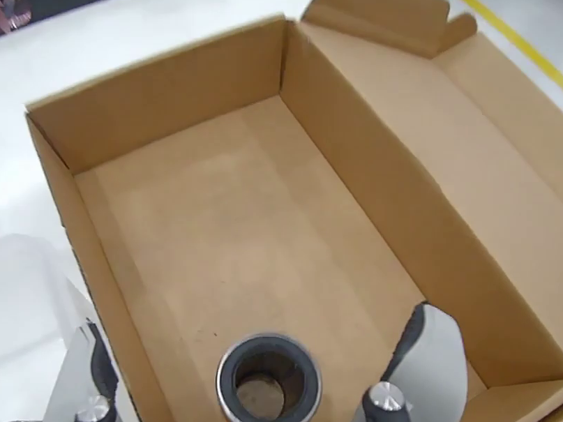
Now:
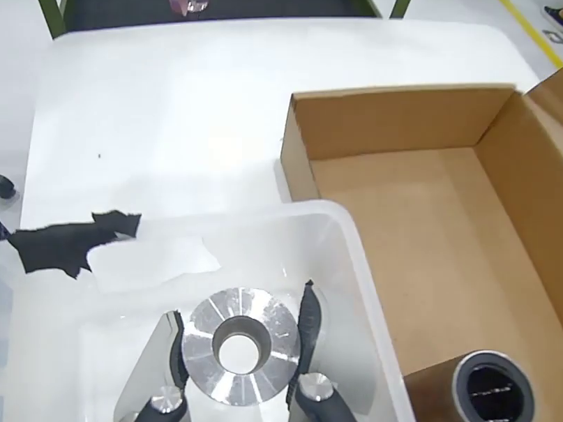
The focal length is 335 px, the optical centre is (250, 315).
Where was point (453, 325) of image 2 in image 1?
[278, 301]
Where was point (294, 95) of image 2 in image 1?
[27, 108]
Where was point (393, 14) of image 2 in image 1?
out of view
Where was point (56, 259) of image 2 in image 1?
out of view
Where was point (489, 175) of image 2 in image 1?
[299, 120]
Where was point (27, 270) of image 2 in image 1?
out of view
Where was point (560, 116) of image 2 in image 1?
[358, 30]
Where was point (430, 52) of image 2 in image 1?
[224, 2]
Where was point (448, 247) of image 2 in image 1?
[263, 216]
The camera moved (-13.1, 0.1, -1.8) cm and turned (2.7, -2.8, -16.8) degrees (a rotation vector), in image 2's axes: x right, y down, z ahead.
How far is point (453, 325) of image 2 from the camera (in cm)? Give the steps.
Same point in image 1: (278, 301)
Lens distortion: too large to triangulate
Estimated depth ≈ 25.9 cm
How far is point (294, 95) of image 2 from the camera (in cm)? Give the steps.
Same point in image 1: (27, 108)
Lens distortion: too large to triangulate
Estimated depth ≈ 25.0 cm
